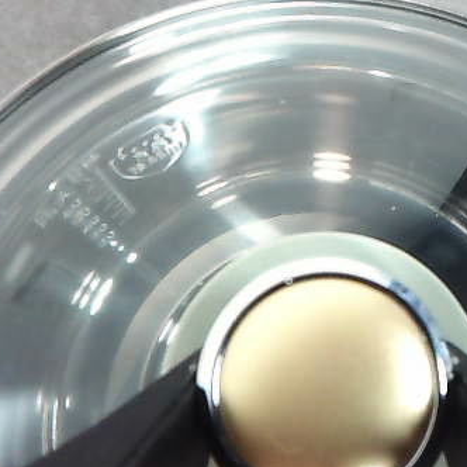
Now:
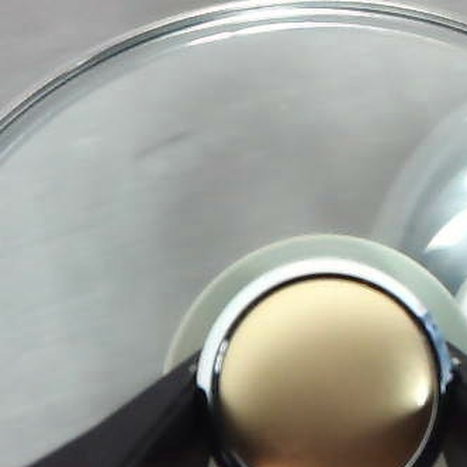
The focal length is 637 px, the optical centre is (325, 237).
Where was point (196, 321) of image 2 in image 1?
moved
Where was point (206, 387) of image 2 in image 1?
moved
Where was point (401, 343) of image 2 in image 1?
moved
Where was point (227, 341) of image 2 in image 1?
moved
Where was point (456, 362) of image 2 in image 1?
on the gripper
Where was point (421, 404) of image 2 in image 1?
moved
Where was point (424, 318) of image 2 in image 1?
moved
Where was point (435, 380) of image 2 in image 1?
moved
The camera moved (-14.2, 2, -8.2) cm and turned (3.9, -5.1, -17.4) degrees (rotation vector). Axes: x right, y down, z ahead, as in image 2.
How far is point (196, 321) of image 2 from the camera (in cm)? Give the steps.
Same point in image 1: it moved, so can't triangulate
Depth ≈ 12.3 cm
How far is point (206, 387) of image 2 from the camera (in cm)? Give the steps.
Same point in image 1: it moved, so can't triangulate
Depth ≈ 11.2 cm
